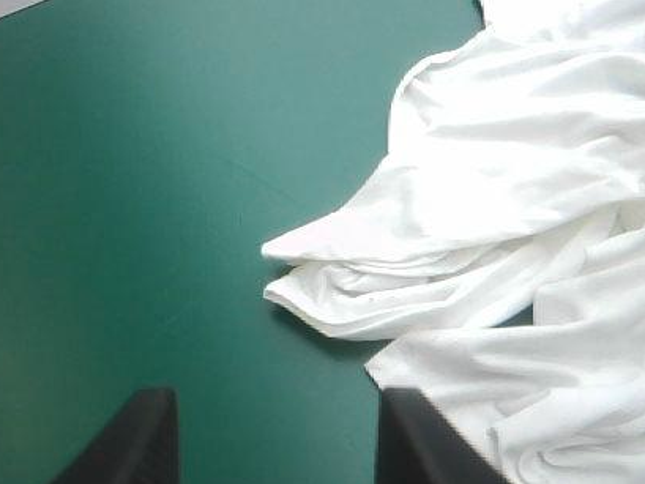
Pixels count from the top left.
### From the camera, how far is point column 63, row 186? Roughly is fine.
58 centimetres or so.

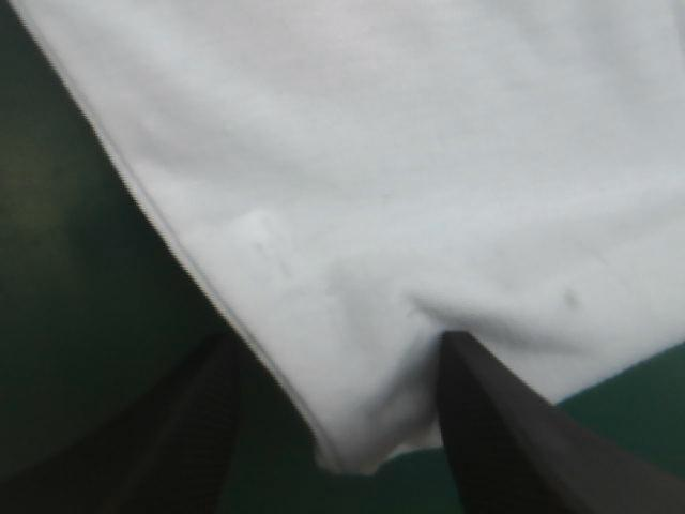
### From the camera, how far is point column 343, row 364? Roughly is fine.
12 centimetres or so.

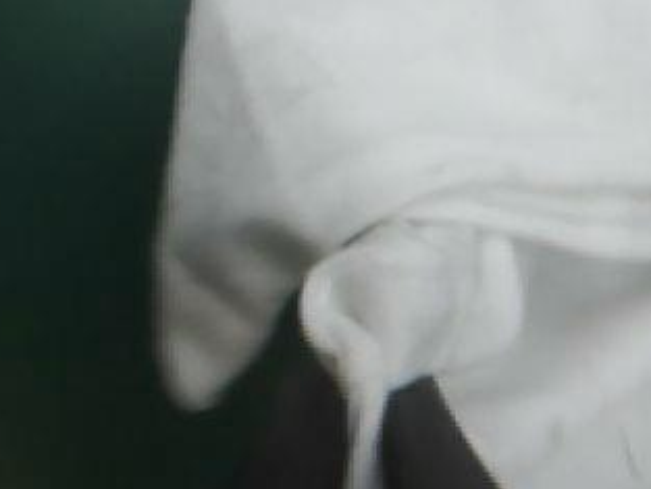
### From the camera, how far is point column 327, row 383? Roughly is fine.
11 centimetres or so.

